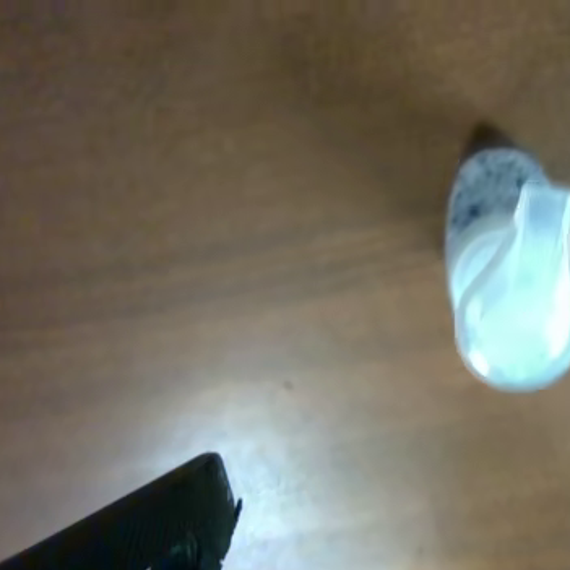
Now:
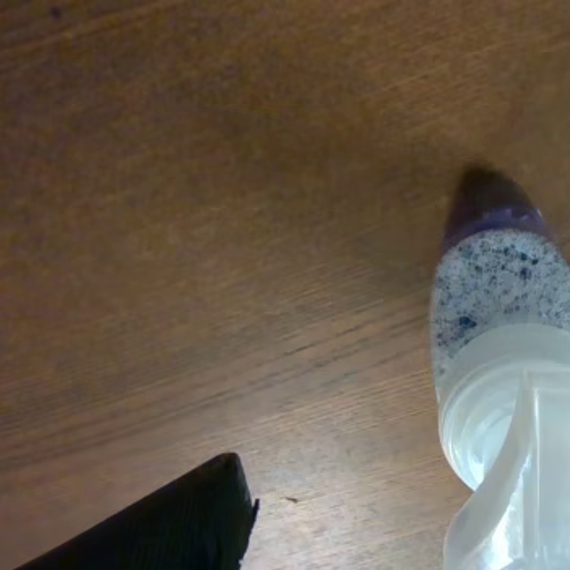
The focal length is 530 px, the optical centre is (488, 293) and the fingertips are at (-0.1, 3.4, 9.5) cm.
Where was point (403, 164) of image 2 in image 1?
[429, 114]
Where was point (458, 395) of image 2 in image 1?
[464, 251]
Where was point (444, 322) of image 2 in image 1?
[458, 208]
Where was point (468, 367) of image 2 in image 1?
[477, 233]
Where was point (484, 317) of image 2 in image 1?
[488, 207]
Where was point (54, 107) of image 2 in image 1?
[154, 23]
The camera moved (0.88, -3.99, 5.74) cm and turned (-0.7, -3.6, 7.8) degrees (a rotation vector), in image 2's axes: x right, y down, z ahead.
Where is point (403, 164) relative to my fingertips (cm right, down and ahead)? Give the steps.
Match in image 1: (429, 114)
Lens distortion: small
Corrected for the turn = (429, 114) rotated by (0.7, 3.6, -7.8) degrees = (438, 115)
Parallax in y = 115 − 164 = -49 px
Pixels from centre = 115 − 293 = -178 px
Depth = (focal length × move down − pixels from centre × move ahead) ÷ parallax = (530 × (-3.99) − (-178) × 5.74) ÷ (-49) = (-2114.7 − (-1021.72)) ÷ (-49) = -1092.98 ÷ (-49) = 22.3 cm
Right of the camera = (x − centre x) × depth ÷ focal length = (403 − 488) × 22.3 ÷ 530 = -3.6 cm
Down from the camera = (y − centre y) × depth ÷ focal length = (164 − 293) × 22.3 ÷ 530 = -5.4 cm
From the fingertips = (right, down, depth) − fingertips = (-3.6, -5.4, 22.3) − (-0.1, 3.4, 9.5) = (-3.5, -8.8, 12.8) cm
If I closed now, would that point be between the fingertips? no
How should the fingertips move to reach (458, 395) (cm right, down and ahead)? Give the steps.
Match in image 1: (464, 251)
Lens distortion: small
Corrected for the turn = (464, 251) rotated by (0.7, 3.6, -7.8) degrees = (491, 246)
Parallax in y = 246 − 395 = -149 px
Pixels from centre = 246 − 293 = -47 px
Depth = (focal length × move down − pixels from centre × move ahead) ÷ parallax = (530 × (-3.99) − (-47) × 5.74) ÷ (-149) = (-2114.7 − (-269.78)) ÷ (-149) = -1844.92 ÷ (-149) = 12.4 cm
Right of the camera = (x − centre x) × depth ÷ focal length = (458 − 488) × 12.4 ÷ 530 = -0.7 cm
Down from the camera = (y − centre y) × depth ÷ focal length = (395 − 293) × 12.4 ÷ 530 = 2.4 cm
From the fingertips = (right, down, depth) − fingertips = (-0.7, 2.4, 12.4) − (-0.1, 3.4, 9.5) = (-0.6, -1.0, 2.9) cm
If I closed now, would that point be between the fingertips? no
